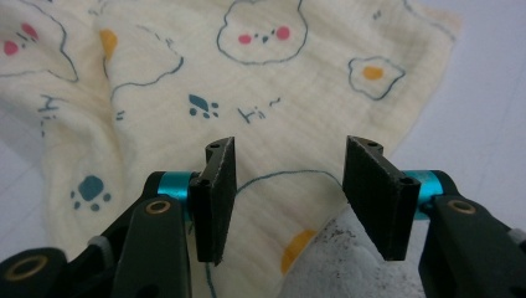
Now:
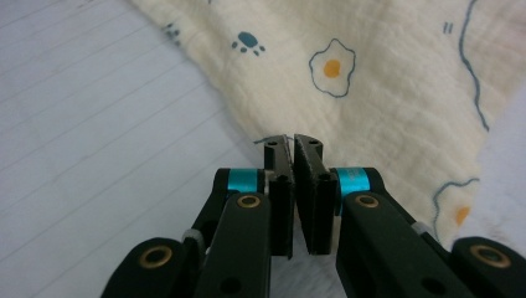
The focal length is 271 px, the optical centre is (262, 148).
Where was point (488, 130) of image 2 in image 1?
hidden
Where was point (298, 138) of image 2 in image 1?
on the gripper
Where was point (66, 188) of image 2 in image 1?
out of view
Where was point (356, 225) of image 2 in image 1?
on the gripper
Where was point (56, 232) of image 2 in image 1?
out of view
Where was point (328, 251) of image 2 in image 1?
on the gripper
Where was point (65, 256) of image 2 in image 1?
out of view
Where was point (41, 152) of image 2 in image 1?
out of view
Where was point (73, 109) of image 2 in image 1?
out of view
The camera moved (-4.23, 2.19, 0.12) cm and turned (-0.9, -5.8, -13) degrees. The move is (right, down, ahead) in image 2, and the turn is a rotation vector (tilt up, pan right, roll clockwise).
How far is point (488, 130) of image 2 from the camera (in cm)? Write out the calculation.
Same point in image 1: hidden, so can't triangulate
Depth by eye ≈ 12.1 cm
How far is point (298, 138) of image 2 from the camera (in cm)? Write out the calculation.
Same point in image 1: it moves with the camera, so can't triangulate
Depth by eye ≈ 9.8 cm
